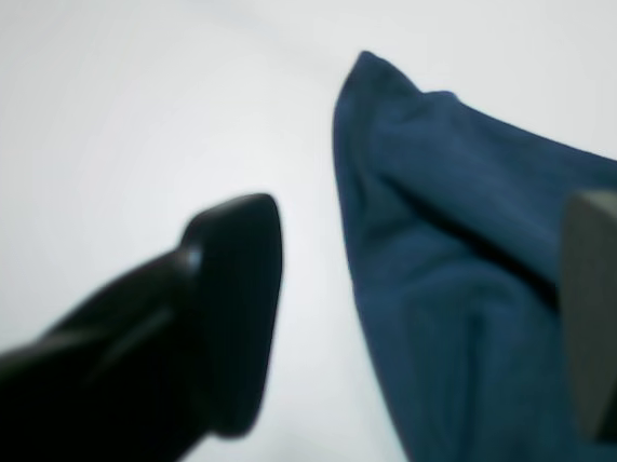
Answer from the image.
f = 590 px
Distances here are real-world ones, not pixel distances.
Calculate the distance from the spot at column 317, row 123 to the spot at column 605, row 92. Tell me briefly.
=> Straight line: 14.2 centimeters.
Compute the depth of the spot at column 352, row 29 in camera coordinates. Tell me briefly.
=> 27.7 centimeters or so.
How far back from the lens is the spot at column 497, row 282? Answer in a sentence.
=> It's about 21.6 centimeters away.
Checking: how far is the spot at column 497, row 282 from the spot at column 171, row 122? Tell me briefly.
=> Just about 14.8 centimeters.
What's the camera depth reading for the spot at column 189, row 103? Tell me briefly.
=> About 26.3 centimeters.
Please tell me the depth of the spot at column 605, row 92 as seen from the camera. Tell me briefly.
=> Depth: 26.9 centimeters.
